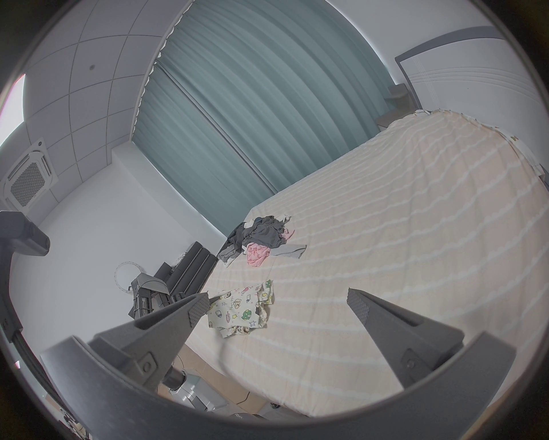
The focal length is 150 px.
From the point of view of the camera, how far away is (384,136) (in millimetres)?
780

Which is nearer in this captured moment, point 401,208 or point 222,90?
point 401,208

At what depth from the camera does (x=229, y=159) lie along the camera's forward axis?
176.5 cm

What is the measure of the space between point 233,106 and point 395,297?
1893 mm

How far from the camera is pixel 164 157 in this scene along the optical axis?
2.015m

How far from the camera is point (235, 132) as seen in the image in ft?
4.982

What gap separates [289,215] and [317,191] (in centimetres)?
25.1

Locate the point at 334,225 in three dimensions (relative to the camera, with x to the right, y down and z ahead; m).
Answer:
(0.259, 0.022, 0.610)

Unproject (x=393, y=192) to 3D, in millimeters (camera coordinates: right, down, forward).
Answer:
(464, -109, 477)

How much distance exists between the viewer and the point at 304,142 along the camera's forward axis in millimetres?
1401

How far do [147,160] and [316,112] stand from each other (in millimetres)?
2966

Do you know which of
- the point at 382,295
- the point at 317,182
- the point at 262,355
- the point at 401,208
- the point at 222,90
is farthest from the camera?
the point at 222,90

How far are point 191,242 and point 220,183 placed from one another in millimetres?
1250

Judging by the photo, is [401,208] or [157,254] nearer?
[401,208]

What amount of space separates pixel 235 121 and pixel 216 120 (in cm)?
25.8

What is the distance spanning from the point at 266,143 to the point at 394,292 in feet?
5.409

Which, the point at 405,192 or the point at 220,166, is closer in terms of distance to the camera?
the point at 405,192

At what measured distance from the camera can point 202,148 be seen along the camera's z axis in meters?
1.755

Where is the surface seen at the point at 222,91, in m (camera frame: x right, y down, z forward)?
(-0.559, -1.371, 1.222)

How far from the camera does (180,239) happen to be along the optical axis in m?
2.349

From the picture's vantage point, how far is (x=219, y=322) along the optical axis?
1.801 ft

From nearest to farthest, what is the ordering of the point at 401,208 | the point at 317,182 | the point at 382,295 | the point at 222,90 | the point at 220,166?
1. the point at 382,295
2. the point at 401,208
3. the point at 317,182
4. the point at 222,90
5. the point at 220,166

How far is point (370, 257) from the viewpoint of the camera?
15.38 inches
